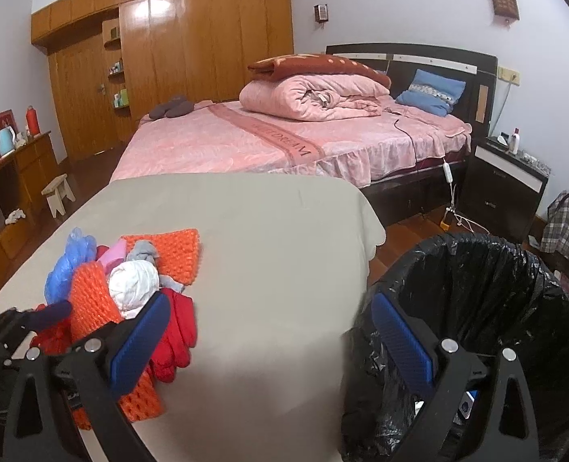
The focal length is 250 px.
- Find a pink bed. Give the pixel, then the depth in centimetres. Answer "NOT_FOUND" if you can't see it.
- [271, 139], 86.1 cm
- i need the depth for the spot at pixel [110, 190]
Measure in centimetres. Reply in plain English.
- Maybe 46.5 cm.
- Compute the depth of the spot at pixel [66, 268] in camera coordinates. Measure in centimetres. Reply in plain English.
- Its depth is about 18.9 cm.
